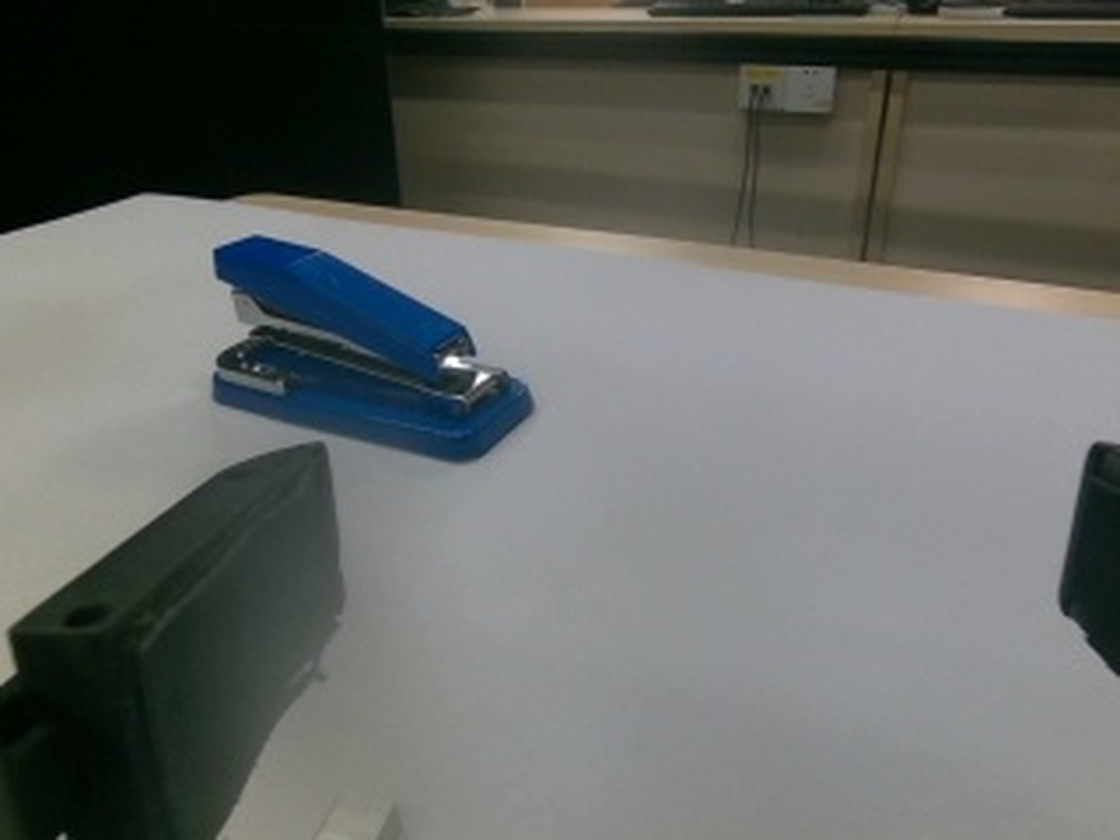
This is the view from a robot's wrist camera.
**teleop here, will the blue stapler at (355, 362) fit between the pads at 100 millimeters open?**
yes

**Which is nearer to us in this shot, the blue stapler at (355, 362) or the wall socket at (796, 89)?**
blue stapler

